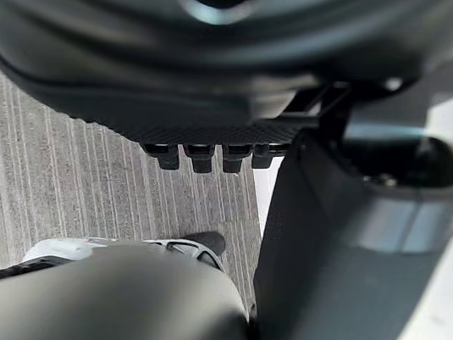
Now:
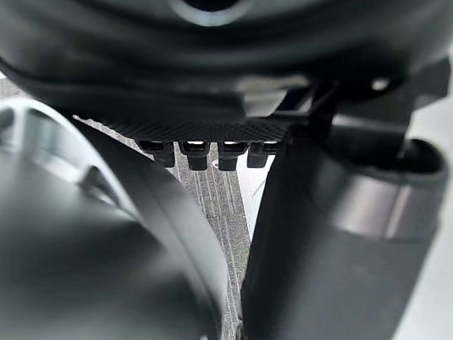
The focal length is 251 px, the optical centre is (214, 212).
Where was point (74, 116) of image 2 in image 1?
on the gripper
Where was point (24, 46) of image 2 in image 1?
on the gripper
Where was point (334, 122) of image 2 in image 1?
moved
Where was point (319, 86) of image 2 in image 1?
on the gripper
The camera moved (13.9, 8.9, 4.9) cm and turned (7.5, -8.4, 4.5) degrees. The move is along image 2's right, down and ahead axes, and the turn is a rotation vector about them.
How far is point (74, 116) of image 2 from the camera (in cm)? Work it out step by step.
Match in image 1: it moves with the camera, so can't triangulate
Depth ~ 6.6 cm
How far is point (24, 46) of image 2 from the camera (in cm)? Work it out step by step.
Match in image 1: it moves with the camera, so can't triangulate
Depth ~ 4.5 cm
